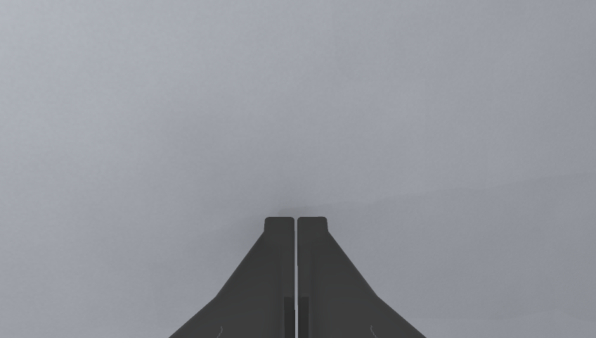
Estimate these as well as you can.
To line up with pixel (530, 153), the gripper must shift right.
The left/right displacement of pixel (481, 229) relative to the tool tip is 5.3 cm to the right.
The sideways correction needed to align the end effector with pixel (329, 36) is 0.7 cm to the right.
The approach depth from the fingertips to pixel (530, 153) is about 2.5 cm.
The forward offset of pixel (329, 36) from the gripper's fingertips along the gripper's pointing direction is 0.7 cm.
For the fingertips to be even with pixel (481, 229), the arm must advance 2.2 cm.
Aligning the fingers with pixel (530, 153), as seen in the wrist camera, takes a vertical move of 1.1 cm up.
